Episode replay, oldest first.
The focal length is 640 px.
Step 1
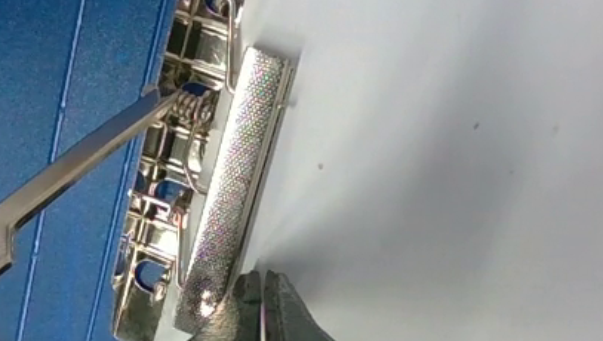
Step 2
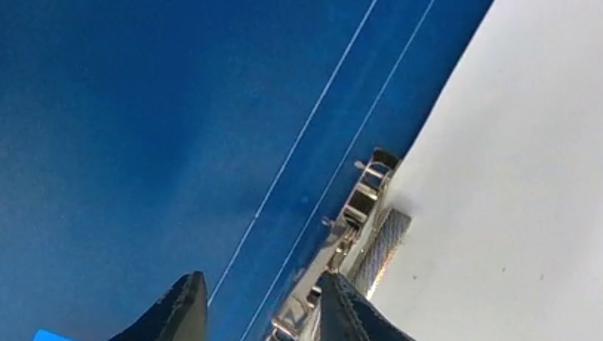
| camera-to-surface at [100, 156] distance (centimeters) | 23.8 |
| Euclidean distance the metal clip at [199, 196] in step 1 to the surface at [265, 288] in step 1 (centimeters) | 2.8 |
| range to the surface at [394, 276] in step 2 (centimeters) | 24.6 |
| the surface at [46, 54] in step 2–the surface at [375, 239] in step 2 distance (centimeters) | 14.1 |
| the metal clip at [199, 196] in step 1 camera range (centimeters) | 14.6 |
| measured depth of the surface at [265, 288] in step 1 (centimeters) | 13.2 |
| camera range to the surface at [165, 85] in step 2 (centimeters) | 23.8 |
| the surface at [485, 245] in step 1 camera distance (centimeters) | 14.2 |
